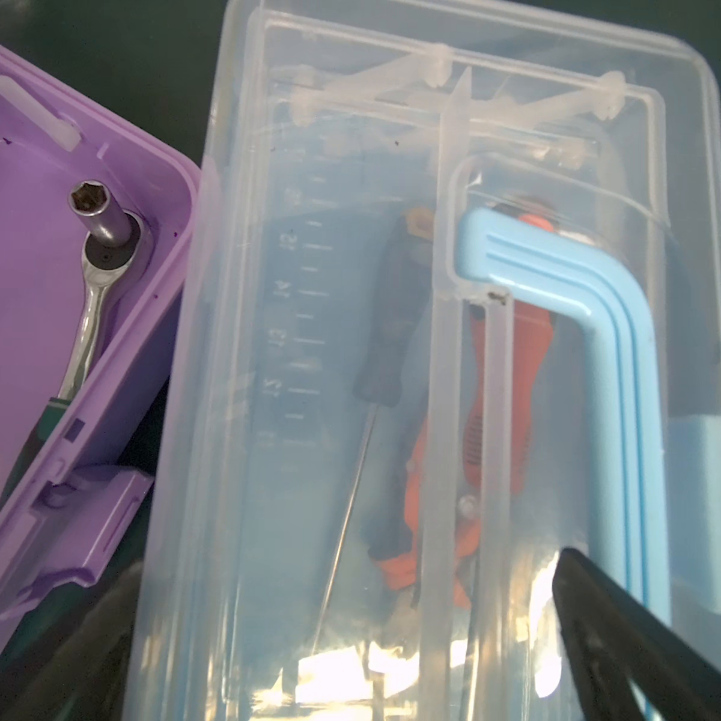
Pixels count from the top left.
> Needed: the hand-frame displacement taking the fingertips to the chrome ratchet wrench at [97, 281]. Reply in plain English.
To get to the chrome ratchet wrench at [97, 281]: 0.124 meters left, 0.029 meters up and 0.123 meters forward.
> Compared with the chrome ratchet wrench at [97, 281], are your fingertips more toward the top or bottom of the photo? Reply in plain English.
The fingertips are closer to the bottom edge than the chrome ratchet wrench at [97, 281].
